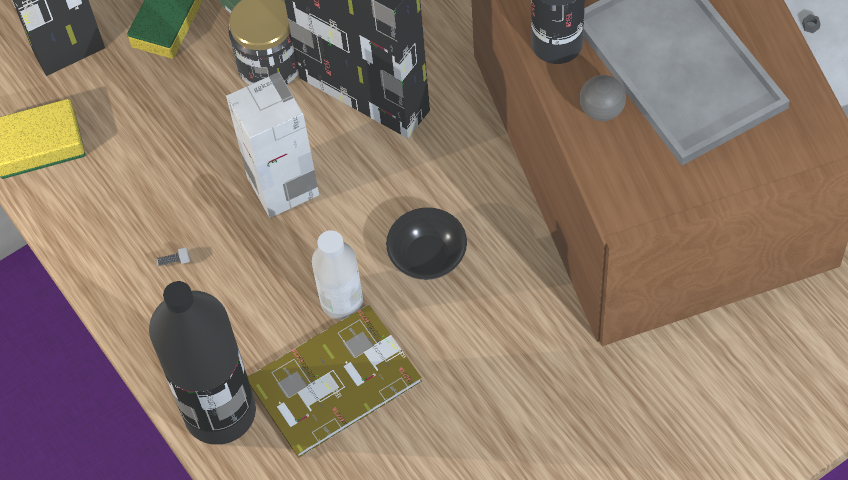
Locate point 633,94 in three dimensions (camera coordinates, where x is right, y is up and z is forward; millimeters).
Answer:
(238, 165, 2161)

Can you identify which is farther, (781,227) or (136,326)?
(136,326)

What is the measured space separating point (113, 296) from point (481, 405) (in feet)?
1.58

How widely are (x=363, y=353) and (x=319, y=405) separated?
8.5 cm

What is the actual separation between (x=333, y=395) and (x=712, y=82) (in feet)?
1.90

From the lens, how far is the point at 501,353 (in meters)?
2.31

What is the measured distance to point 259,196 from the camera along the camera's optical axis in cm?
240.8

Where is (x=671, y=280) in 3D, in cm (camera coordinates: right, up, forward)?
(28.7, -4.7, 220.8)

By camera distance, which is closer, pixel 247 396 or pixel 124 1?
pixel 247 396

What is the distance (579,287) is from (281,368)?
1.225 ft

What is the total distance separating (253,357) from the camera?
7.608 ft

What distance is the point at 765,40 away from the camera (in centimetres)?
220.4

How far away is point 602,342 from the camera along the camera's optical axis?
7.524 ft

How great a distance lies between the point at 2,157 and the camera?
2.43 m

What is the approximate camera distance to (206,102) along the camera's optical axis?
2.50m

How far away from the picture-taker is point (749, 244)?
219.5 centimetres

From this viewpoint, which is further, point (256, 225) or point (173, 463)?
point (173, 463)
